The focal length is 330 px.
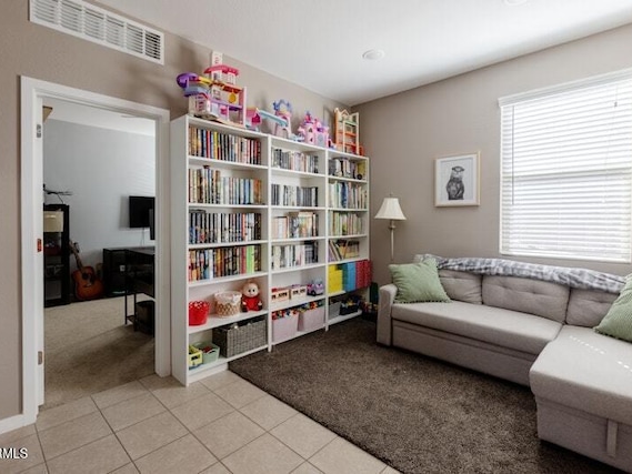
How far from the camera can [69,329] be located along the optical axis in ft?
11.5

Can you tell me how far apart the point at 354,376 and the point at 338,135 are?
102 inches

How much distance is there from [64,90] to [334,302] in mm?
3036

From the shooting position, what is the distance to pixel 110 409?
2077 millimetres

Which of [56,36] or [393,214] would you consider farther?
[393,214]

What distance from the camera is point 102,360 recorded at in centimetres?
277

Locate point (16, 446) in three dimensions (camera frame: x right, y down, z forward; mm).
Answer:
(-1627, 1138, 1719)

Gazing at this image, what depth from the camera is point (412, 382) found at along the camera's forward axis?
96.3 inches

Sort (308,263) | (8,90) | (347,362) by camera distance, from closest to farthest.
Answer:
(8,90) → (347,362) → (308,263)

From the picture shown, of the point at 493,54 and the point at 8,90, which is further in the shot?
the point at 493,54

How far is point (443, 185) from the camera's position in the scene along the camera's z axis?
3485 millimetres

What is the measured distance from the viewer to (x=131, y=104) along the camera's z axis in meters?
2.31

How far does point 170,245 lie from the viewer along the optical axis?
2.54 m

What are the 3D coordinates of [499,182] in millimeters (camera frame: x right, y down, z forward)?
(1727, -514, 3168)

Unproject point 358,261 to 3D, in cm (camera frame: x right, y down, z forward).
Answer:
(50, 29, 395)

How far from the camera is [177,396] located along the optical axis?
2.24 meters

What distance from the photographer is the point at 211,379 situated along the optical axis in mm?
2513

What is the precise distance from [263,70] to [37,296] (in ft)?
8.65

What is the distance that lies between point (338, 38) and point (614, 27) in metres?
2.10

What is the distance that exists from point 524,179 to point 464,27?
4.65ft

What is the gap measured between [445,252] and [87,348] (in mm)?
3675

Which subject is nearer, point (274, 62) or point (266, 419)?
point (266, 419)

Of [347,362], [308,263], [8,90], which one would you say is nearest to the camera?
[8,90]
